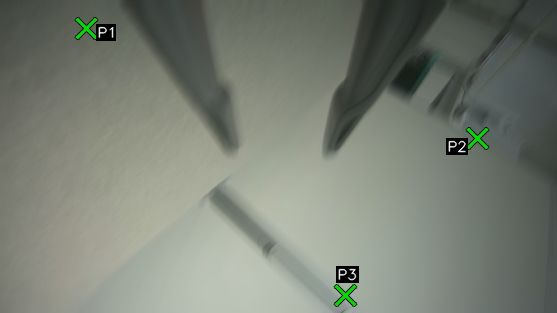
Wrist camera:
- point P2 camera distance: 97.6 centimetres
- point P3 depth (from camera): 56.1 centimetres
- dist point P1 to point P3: 69.3 centimetres
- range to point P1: 12.8 centimetres
